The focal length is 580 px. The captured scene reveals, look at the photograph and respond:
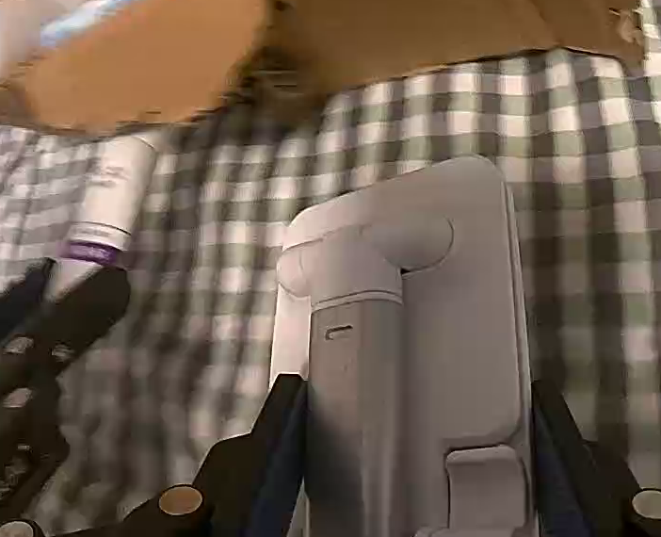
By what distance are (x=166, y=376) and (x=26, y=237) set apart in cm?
15.8

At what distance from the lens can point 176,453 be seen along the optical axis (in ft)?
0.648

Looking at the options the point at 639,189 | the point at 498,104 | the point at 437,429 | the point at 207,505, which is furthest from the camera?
the point at 498,104

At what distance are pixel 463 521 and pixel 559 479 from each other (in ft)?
0.076

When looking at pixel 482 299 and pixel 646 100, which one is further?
pixel 646 100

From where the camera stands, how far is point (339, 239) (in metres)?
0.133

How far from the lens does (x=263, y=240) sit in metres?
0.216

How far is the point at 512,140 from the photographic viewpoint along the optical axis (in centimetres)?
18.4

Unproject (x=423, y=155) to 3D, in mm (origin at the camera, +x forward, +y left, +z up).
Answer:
(199, -32, 39)

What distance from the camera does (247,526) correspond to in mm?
80

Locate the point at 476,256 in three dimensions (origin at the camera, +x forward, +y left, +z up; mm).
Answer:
(123, -31, 2)

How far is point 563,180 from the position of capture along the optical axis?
16.9cm

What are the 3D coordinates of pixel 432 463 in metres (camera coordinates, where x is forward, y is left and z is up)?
(0.109, -0.019, -0.038)

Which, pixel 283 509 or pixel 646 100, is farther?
pixel 646 100

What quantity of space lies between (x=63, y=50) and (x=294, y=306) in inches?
4.76

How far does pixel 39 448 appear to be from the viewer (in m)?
0.126

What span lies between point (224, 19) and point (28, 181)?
23.8 centimetres

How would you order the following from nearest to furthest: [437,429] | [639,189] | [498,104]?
[437,429] → [639,189] → [498,104]

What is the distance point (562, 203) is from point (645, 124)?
0.039m

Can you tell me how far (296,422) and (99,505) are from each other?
143 millimetres

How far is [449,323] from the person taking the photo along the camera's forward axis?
4.70 inches

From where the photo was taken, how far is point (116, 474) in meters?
0.208

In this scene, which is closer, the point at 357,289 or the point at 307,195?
the point at 357,289
